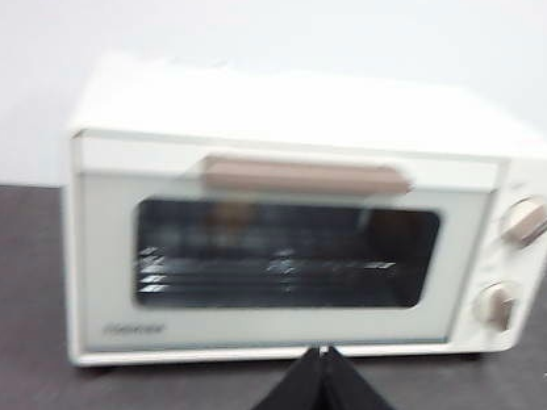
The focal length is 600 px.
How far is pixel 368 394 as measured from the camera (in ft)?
0.333

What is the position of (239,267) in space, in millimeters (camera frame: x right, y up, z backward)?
(-25, -46, -438)

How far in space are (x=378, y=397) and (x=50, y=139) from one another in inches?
29.23

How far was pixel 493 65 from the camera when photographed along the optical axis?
799mm

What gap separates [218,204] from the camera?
40.5 cm

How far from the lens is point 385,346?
1.583ft

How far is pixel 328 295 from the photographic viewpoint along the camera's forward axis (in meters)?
0.460

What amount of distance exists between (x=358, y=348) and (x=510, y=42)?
51.7 cm

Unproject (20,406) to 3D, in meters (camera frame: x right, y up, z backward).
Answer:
(-0.179, -0.144, -0.432)

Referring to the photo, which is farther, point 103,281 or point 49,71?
point 49,71

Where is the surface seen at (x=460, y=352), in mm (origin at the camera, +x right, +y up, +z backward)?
(175, -138, -540)

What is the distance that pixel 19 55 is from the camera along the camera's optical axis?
0.727 m

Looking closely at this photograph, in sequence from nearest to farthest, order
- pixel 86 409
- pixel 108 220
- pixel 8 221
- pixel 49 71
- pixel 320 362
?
pixel 320 362 → pixel 108 220 → pixel 86 409 → pixel 8 221 → pixel 49 71

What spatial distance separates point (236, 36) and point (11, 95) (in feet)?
0.897

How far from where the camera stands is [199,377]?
1.563ft

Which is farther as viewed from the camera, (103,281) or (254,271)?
(254,271)

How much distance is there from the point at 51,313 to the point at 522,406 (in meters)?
0.413

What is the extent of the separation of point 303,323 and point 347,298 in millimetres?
40

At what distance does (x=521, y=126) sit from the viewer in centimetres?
48.6

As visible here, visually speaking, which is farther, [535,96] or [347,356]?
[535,96]

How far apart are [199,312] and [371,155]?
169 mm

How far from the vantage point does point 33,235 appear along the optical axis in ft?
2.169

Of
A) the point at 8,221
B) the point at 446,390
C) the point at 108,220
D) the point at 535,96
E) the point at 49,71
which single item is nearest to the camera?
the point at 108,220
